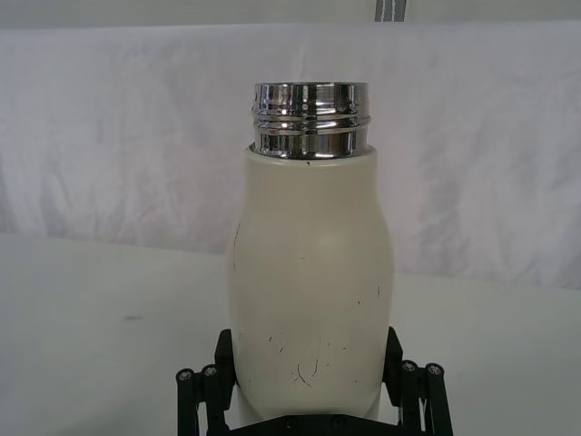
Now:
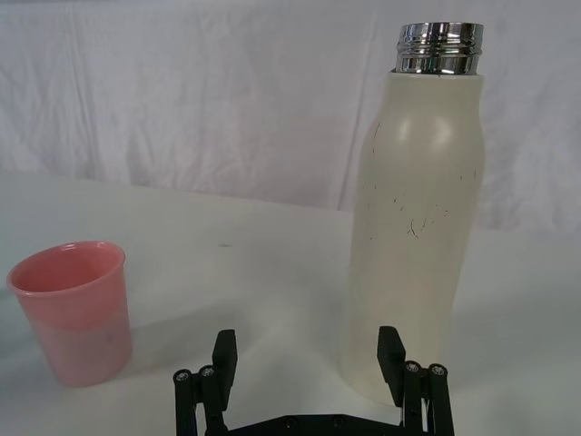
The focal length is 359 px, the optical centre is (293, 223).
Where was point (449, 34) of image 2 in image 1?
[318, 102]
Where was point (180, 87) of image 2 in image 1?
[96, 125]
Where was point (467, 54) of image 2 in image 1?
[348, 127]
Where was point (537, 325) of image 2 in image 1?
[491, 414]
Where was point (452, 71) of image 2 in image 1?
[330, 154]
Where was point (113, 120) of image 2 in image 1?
[22, 161]
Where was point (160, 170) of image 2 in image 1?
[79, 216]
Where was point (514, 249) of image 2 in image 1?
[464, 302]
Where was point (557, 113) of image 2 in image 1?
[499, 150]
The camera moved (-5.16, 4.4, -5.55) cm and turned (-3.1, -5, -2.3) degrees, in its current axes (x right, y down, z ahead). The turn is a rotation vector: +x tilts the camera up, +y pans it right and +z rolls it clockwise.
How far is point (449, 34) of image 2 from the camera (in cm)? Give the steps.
Same point in image 1: (318, 102)
Lens distortion: small
Without the rotation = (318, 102) rotated by (3.1, 5, 2.3) degrees = (356, 80)
Shift in x = 356 - 449 = -93 px
Pixels from centre = 356 - 293 = 63 px
Depth = (focal length × move right - pixels from centre × move ahead) / shift = (359 × (-5.16) - 63 × (-5.55)) / (-93) = (-1852.44 - (-349.65)) / (-93) = -1502.79 / (-93) = 16.2 cm
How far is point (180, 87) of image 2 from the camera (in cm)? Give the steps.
Same point in image 1: (96, 125)
Lens distortion: small
Without the rotation = (96, 125) rotated by (3.1, 5, 2.3) degrees = (136, 101)
Shift in x = 136 - 180 = -44 px
Pixels from centre = 136 - 293 = -157 px
Depth = (focal length × move right - pixels from centre × move ahead) / shift = (359 × (-5.16) - (-157) × (-5.55)) / (-44) = (-1852.44 - 871.35) / (-44) = -2723.79 / (-44) = 61.9 cm
